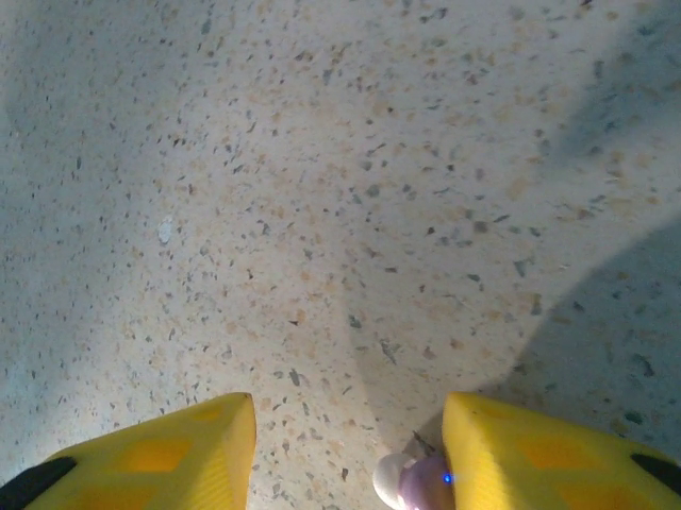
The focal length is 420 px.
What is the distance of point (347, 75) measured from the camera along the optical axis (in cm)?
11.2

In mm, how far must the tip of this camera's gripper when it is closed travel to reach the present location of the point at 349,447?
26

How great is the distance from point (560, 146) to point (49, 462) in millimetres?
109

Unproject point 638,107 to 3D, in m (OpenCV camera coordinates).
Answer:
(0.058, -0.030, 0.081)

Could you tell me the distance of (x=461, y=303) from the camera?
98 mm

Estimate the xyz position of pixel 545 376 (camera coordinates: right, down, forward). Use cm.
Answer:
(4.4, 2.5, 8.9)

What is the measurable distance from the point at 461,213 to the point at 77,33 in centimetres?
18.4

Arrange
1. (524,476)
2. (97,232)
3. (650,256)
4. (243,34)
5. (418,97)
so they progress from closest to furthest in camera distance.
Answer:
(524,476), (650,256), (418,97), (243,34), (97,232)

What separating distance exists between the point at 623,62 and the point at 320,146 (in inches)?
2.81

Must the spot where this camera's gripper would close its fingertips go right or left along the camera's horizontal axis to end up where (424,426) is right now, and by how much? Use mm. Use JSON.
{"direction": "right", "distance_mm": 19}

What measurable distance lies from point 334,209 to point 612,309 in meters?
0.069

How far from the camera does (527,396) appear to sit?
3.59 inches

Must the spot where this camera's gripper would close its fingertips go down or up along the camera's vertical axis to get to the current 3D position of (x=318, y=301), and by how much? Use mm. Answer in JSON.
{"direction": "up", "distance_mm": 23}

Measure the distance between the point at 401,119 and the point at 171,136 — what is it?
3.43 inches

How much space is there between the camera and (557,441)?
0.227 feet

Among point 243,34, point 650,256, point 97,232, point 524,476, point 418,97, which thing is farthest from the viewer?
point 97,232

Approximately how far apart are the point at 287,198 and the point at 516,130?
0.209ft

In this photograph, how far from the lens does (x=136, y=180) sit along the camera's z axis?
15.8cm

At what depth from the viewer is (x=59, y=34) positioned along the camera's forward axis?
0.184 m

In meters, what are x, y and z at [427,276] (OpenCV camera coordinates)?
(0.021, 0.004, 0.102)

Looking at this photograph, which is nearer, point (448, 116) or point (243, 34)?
point (448, 116)

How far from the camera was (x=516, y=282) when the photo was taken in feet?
0.302

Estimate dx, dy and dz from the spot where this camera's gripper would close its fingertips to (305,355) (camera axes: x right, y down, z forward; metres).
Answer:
(-0.012, -0.007, 0.027)

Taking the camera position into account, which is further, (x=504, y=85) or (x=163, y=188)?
(x=163, y=188)

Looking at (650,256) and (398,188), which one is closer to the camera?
(650,256)

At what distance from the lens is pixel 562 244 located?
0.287 ft

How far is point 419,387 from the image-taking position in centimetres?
10.3
